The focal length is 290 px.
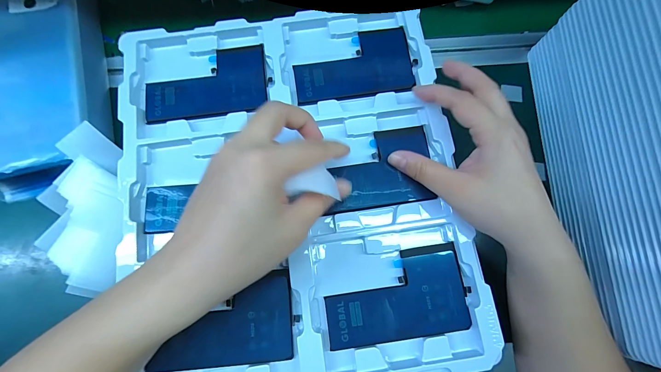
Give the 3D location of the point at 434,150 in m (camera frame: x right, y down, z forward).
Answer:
(0.091, -0.031, 0.252)

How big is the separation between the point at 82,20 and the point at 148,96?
168 millimetres

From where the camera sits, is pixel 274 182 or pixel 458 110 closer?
pixel 274 182

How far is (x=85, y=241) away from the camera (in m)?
0.270

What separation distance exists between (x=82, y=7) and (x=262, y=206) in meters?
0.369

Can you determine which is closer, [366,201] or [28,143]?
[366,201]

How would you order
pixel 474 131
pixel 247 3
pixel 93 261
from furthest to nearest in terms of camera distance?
1. pixel 247 3
2. pixel 93 261
3. pixel 474 131

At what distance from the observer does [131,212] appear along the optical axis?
235 millimetres

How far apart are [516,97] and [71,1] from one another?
1.699 feet

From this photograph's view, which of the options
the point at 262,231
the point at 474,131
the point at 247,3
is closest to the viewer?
the point at 262,231

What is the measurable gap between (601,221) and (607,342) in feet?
0.329

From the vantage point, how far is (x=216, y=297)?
6.30 inches

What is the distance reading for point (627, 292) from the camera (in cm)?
23.3

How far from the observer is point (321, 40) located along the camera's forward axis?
0.278 metres

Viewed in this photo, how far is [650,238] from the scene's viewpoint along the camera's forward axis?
0.712 feet

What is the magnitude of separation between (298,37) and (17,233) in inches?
13.73

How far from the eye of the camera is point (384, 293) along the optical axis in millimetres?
228

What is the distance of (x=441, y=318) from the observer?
222mm

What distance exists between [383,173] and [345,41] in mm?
135

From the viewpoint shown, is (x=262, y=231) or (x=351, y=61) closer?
(x=262, y=231)

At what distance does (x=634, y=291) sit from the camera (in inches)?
8.98

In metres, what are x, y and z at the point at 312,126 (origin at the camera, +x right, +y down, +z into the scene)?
(-0.013, -0.043, 0.212)

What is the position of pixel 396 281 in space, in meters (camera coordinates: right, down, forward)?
(0.052, 0.076, 0.229)
